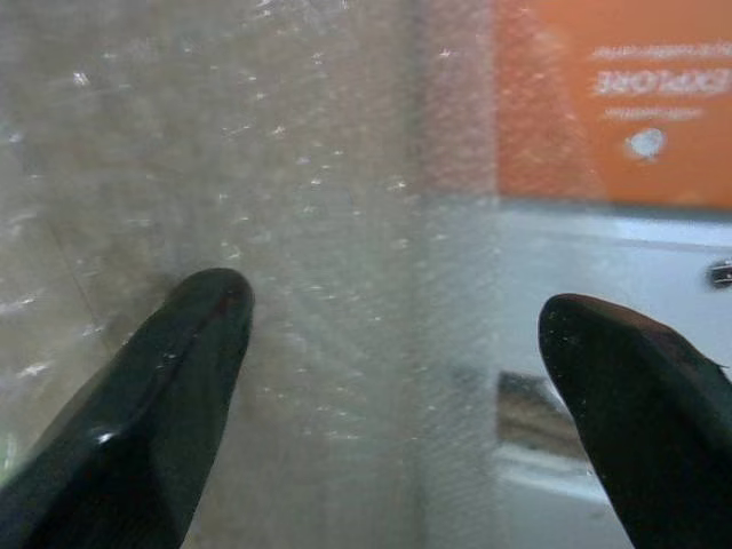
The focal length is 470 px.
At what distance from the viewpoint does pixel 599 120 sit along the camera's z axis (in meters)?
0.24

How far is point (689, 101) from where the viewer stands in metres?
0.24

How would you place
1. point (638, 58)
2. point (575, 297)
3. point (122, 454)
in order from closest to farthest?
point (122, 454) → point (575, 297) → point (638, 58)

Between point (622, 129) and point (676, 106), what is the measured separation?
1.05 inches

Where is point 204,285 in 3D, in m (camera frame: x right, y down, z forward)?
(-0.030, 0.002, 0.084)

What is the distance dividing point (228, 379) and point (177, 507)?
0.95 inches

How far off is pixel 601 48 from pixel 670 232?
0.12 m

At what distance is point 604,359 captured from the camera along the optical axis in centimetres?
7.9

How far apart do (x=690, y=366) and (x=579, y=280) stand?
0.744 feet

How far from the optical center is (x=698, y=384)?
62mm

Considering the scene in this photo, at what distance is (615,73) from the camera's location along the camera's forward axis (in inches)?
9.27

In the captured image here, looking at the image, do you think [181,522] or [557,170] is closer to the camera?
[181,522]

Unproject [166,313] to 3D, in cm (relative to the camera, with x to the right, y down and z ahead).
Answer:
(-3.3, 0.6, 7.5)

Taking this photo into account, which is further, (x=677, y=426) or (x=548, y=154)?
(x=548, y=154)

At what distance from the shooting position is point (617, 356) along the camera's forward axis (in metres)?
0.07

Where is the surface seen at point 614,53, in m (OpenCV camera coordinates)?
(0.125, -0.111, 0.231)

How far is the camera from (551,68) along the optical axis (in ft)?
0.77

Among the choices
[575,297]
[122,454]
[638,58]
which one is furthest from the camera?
[638,58]

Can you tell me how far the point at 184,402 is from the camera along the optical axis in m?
0.07

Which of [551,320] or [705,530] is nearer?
[705,530]

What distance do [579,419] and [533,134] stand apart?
19.3cm

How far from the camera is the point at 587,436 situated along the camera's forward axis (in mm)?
84

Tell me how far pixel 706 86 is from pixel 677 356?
0.762 ft
